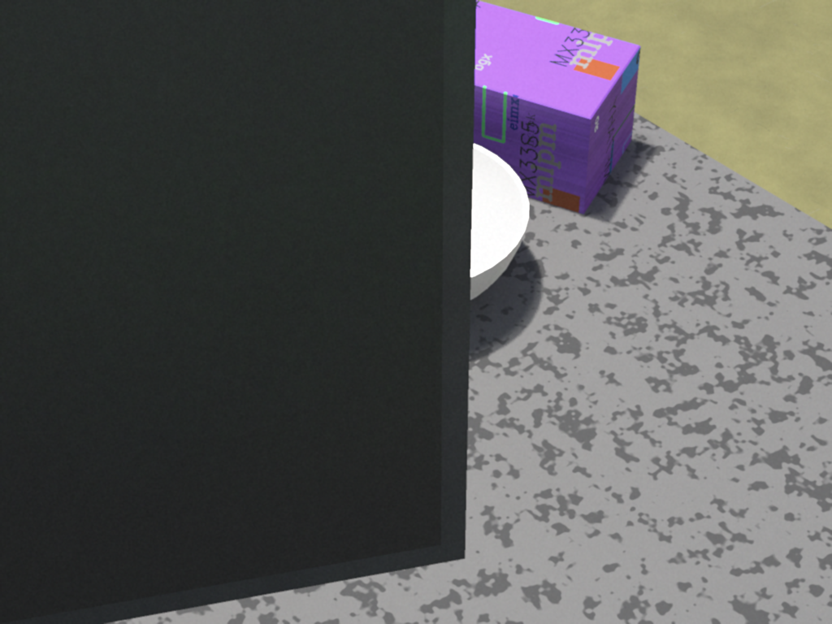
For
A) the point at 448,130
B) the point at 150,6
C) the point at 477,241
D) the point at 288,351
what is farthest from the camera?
the point at 477,241

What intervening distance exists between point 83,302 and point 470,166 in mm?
119

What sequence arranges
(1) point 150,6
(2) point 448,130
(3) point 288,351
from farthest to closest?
(3) point 288,351 > (2) point 448,130 > (1) point 150,6

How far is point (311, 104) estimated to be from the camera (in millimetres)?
502

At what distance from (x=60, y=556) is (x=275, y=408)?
0.093 meters

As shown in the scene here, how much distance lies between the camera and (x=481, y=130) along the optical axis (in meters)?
1.011

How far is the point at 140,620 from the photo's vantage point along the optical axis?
82.4 cm

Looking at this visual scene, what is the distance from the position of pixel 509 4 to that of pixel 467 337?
5.880 feet

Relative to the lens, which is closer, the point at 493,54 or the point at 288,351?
the point at 288,351

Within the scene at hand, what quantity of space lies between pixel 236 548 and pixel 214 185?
0.526ft

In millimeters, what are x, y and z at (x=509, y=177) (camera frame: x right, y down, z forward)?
(49, -71, 969)

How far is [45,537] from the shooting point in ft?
1.970

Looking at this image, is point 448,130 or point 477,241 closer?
point 448,130

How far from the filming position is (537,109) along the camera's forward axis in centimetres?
98.2

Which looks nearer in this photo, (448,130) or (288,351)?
(448,130)

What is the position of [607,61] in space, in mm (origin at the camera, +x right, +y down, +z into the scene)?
(104, -137, 1005)

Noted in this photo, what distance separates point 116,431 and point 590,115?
0.460m

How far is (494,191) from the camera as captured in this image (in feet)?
3.222

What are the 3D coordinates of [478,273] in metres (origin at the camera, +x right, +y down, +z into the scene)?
(0.031, -0.019, 0.913)

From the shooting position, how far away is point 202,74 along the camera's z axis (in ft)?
1.598

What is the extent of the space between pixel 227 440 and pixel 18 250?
106 mm

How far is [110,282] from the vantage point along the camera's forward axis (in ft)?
1.740

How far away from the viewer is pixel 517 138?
1.003 metres
